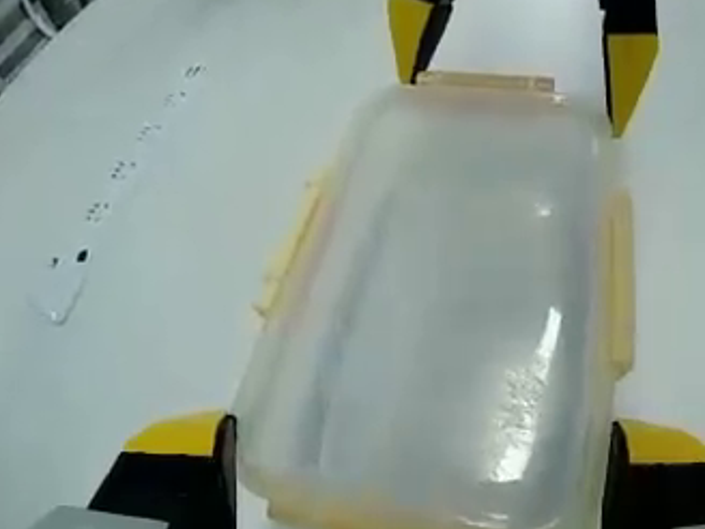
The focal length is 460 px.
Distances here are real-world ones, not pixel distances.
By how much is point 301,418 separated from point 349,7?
37.7 cm

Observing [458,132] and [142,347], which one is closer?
[458,132]

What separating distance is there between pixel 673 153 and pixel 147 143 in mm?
398

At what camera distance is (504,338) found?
0.577ft

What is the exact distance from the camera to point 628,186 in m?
0.21

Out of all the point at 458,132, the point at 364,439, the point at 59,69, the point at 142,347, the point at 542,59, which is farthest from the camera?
the point at 59,69

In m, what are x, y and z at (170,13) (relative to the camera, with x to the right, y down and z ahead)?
(-0.266, -0.332, 0.526)

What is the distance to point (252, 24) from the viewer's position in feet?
1.39

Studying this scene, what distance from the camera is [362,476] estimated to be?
15.8 cm

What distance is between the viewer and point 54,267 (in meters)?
0.31

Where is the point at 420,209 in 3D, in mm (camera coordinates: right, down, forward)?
(32, -26, 214)

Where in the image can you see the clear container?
[441,312]

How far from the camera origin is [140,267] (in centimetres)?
28.0

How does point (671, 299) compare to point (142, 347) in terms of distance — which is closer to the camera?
point (671, 299)

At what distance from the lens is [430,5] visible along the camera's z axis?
0.534 feet

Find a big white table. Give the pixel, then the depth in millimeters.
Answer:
[132, 239], 296 millimeters

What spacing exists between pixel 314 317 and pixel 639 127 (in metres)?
0.22

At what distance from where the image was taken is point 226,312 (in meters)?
0.24

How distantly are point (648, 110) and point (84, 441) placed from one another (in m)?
0.41
